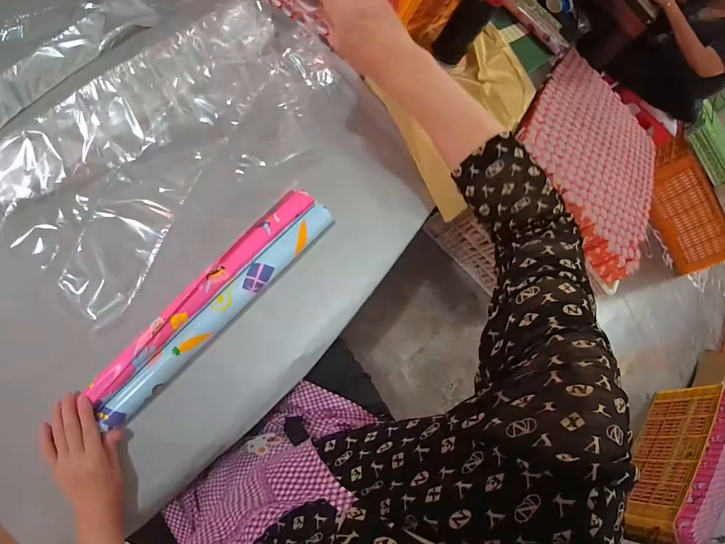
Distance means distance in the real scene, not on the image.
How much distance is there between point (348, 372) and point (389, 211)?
24.0cm

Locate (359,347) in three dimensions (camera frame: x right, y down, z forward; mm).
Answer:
(-5, 195, 1012)

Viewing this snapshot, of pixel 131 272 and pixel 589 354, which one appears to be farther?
pixel 131 272

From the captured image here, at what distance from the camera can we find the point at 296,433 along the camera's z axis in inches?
17.87

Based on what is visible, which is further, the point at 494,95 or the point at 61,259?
the point at 494,95

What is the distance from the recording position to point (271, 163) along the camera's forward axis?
1.650 ft

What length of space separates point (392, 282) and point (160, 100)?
0.80 meters

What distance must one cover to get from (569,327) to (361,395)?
0.37 meters

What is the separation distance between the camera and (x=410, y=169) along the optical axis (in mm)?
584

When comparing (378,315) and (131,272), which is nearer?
(131,272)

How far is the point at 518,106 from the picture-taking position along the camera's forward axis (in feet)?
2.34

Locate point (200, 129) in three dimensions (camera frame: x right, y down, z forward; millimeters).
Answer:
(-218, -196, 482)

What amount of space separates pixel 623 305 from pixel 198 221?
1.64 meters

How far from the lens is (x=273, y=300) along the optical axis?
462 millimetres

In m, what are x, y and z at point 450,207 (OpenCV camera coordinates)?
(0.137, -0.097, 0.595)

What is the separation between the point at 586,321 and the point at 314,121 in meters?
0.46

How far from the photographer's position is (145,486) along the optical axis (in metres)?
0.37

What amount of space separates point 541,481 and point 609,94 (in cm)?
124.6

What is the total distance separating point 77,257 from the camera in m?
0.40

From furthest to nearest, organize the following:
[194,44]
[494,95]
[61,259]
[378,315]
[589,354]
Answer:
1. [378,315]
2. [494,95]
3. [194,44]
4. [61,259]
5. [589,354]

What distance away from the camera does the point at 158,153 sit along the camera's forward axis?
455 millimetres

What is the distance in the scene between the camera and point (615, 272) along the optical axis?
78.7cm

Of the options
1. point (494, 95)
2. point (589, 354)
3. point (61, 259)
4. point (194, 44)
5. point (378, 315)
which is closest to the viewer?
point (589, 354)
